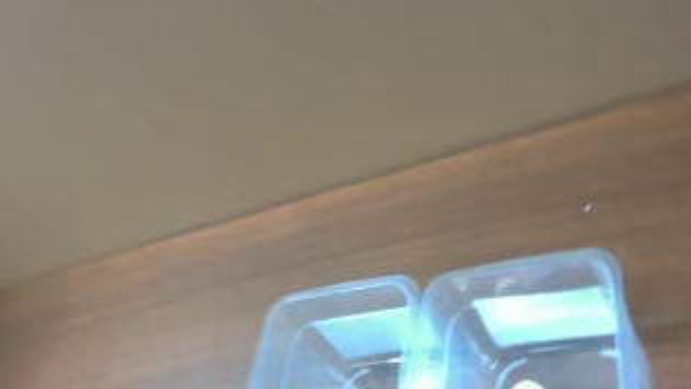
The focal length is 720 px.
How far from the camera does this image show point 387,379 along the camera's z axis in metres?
0.593

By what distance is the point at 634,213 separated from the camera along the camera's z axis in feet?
1.853

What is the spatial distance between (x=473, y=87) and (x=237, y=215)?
0.333m

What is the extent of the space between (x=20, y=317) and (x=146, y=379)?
0.310 m

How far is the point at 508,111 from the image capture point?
2.195 ft

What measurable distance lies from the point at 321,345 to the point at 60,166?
1.343 feet

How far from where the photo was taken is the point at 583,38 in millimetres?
596

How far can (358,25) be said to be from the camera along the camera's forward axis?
2.015 feet

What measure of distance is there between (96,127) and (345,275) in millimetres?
312

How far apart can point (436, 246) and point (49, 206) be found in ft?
1.643

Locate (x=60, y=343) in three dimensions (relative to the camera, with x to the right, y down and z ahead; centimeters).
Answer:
(-34.3, 17.9, 87.6)

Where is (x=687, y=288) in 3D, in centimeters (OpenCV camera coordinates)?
(24.0, 6.5, 50.5)

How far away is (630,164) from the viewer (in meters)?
0.595

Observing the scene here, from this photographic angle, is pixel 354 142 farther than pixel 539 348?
Yes

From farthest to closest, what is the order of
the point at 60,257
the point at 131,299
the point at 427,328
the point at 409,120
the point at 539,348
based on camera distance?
the point at 60,257, the point at 131,299, the point at 409,120, the point at 539,348, the point at 427,328

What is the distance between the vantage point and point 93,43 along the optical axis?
0.668 meters

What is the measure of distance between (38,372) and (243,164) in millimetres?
360

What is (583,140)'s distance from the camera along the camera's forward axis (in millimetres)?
636

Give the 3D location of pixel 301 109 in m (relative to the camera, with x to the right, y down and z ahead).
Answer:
(-0.043, -0.084, 0.701)

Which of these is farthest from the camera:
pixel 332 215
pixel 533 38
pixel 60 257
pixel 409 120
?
pixel 60 257

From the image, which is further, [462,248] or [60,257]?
[60,257]

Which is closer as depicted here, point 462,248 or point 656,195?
point 656,195

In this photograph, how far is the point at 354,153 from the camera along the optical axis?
73.9 cm
